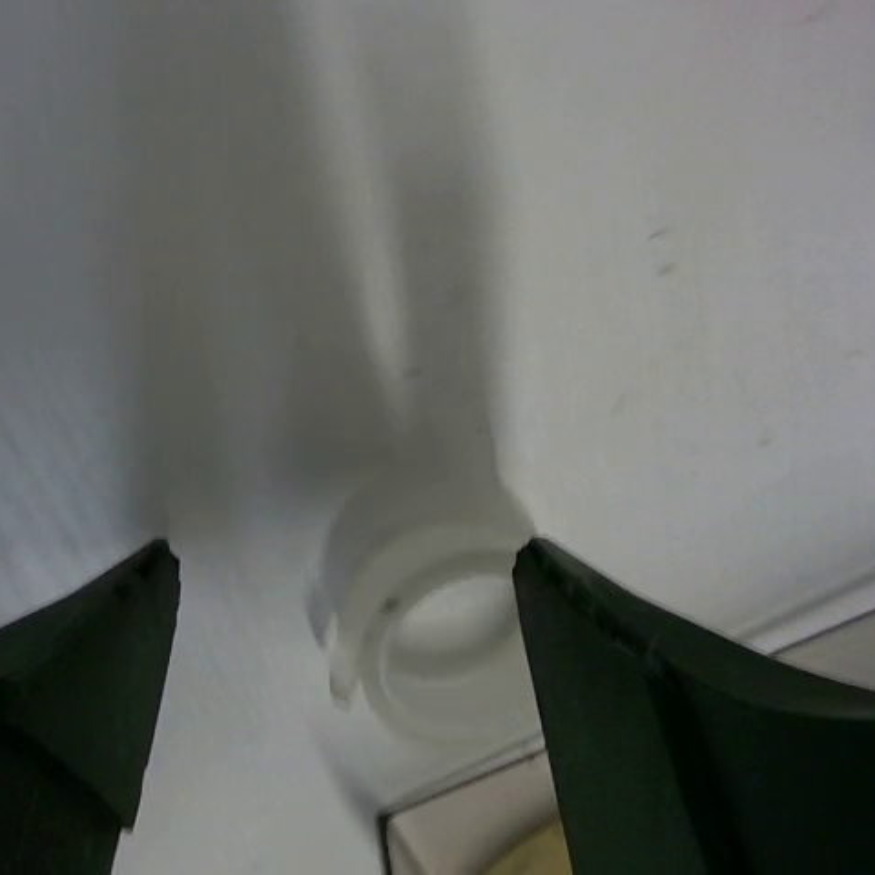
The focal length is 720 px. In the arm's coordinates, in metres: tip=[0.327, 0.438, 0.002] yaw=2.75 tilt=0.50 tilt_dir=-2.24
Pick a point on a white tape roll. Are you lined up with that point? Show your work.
White tape roll: at (427, 611)
Going straight down, the gripper lands at: (336, 528)
Error right in the picture ≈ 0.022 m
Error up in the picture ≈ -0.024 m
Picture right, in the arm's axes = (cos(yaw), sin(yaw)) = (cos(2.75), sin(2.75)) = (-0.924, 0.382)
Picture up, in the arm's axes = (-sin(yaw), cos(yaw)) = (-0.382, -0.924)
Move = error right × picture right + error up × picture up = 0.022 × (-0.924, 0.382) + (-0.024) × (-0.382, -0.924) = (-0.011, 0.031) m
New position = tip + move = (0.327, 0.438) + (-0.011, 0.031) = (0.316, 0.469) m
Length of the move = √((-0.011)² + 0.031²) = 0.033 m
Lined up (within 0.02 m)? 0.033 ≥ 0.02, so no
